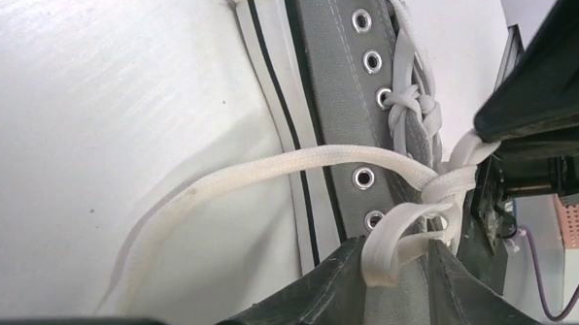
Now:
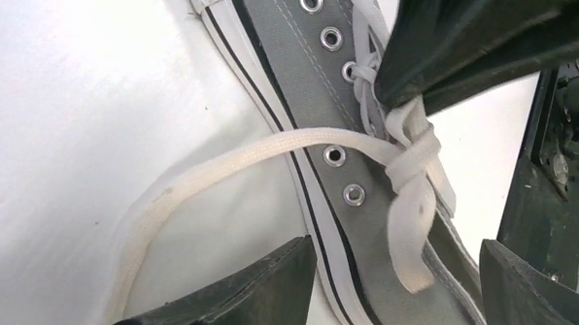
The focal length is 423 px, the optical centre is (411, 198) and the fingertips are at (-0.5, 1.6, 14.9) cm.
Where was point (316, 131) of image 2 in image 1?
[362, 149]
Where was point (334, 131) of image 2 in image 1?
[379, 151]
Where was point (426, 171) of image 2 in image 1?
[455, 197]
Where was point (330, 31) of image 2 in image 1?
[373, 54]
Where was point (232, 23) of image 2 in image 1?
[277, 22]
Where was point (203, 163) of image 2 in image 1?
[233, 166]
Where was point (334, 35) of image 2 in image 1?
[375, 59]
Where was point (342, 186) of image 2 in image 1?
[364, 211]
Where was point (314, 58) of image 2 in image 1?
[356, 77]
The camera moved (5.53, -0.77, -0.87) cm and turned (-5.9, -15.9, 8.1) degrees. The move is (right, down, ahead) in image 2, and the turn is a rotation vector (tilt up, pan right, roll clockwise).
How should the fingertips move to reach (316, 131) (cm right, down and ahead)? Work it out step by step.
Match in image 1: (362, 149)
Lens distortion: small
Without the rotation = (362, 149) rotated by (5.9, 15.9, -8.1) degrees = (470, 103)
Disparity in x = 470 - 316 = 154 px
Pixels from centre = 470 - 411 = 59 px
Depth = (focal length * move right - pixels from centre * move ahead) / disparity = (423 * 5.53 - 59 * (-0.87)) / 154 = (2339.19 - (-51.33)) / 154 = 2390.52 / 154 = 15.5 cm
Right of the camera = (x - centre x) * depth / focal length = (316 - 411) * 15.5 / 423 = -3.5 cm
Down from the camera = (y - centre y) * depth / focal length = (131 - 198) * 15.5 / 423 = -2.5 cm
From the fingertips = (right, down, depth) - fingertips = (-3.5, -2.5, 15.5) - (-0.5, 1.6, 14.9) = (-3.0, -4.1, 0.6) cm
Would the fingertips close on that exact spot? no
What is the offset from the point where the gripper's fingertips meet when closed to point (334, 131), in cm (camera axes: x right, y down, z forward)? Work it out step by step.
Match in image 1: (379, 151)
Lens distortion: small
Without the rotation = (379, 151) rotated by (5.9, 15.9, -8.1) degrees = (488, 102)
Disparity in x = 488 - 334 = 154 px
Pixels from centre = 488 - 411 = 77 px
Depth = (focal length * move right - pixels from centre * move ahead) / disparity = (423 * 5.53 - 77 * (-0.87)) / 154 = (2339.19 - (-66.99)) / 154 = 2406.18 / 154 = 15.6 cm
Right of the camera = (x - centre x) * depth / focal length = (334 - 411) * 15.6 / 423 = -2.8 cm
Down from the camera = (y - centre y) * depth / focal length = (131 - 198) * 15.6 / 423 = -2.5 cm
From the fingertips = (right, down, depth) - fingertips = (-2.8, -2.5, 15.6) - (-0.5, 1.6, 14.9) = (-2.3, -4.1, 0.7) cm
Would the fingertips close on that exact spot? no
